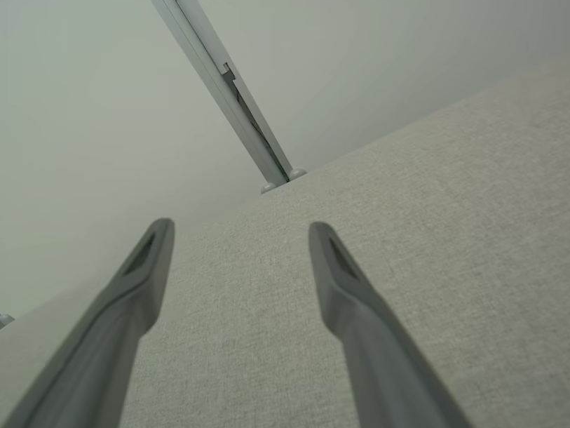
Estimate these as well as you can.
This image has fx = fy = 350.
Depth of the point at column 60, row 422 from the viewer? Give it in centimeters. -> 5.1 cm
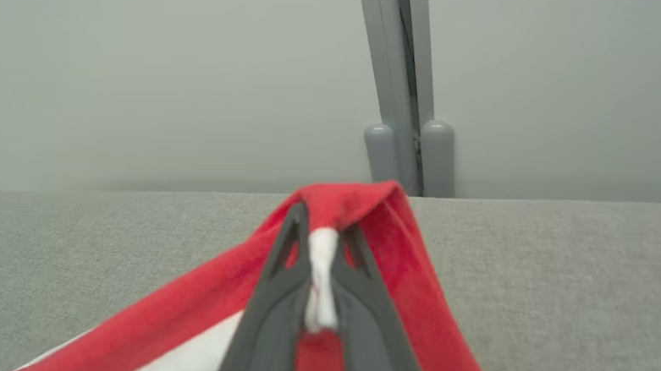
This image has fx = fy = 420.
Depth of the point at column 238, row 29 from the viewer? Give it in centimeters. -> 47.6 cm
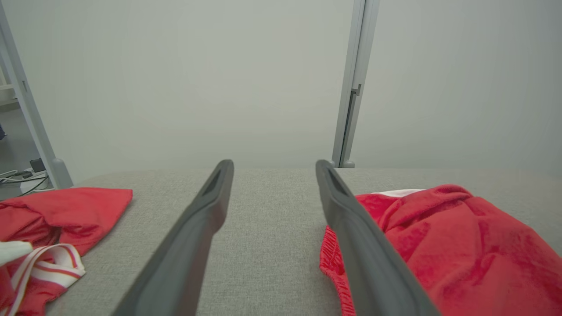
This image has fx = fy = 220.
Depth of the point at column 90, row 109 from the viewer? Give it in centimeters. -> 65.9 cm
